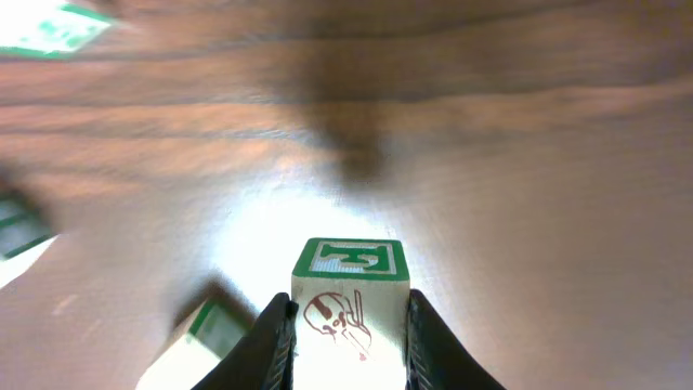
How far into the scene is the spot at pixel (270, 104), counting from the camera in inches? Digits only.
5.7

What's the camera depth reading for the spot at pixel (238, 350) in inches? Digits only.
2.5

Say the depth of the spot at pixel (140, 169). Give it in inches. Digits only.
6.0

Tell me the distance from the viewpoint to the spot at pixel (119, 210). Give it in inches. Digits only.
6.2

Looking at this photo, what's the depth of the spot at pixel (645, 85) in inches? Digits only.
5.6

quick q: the spot at pixel (178, 254) under 8 inches from the cam? Reply YES or NO.
YES

I'd like to know the distance between the spot at pixel (178, 254) and the spot at pixel (491, 142). Give it in inches. Digits only.
5.9

From where this photo was taken, how far away is the spot at pixel (491, 142) in inches? Digits only.
5.9

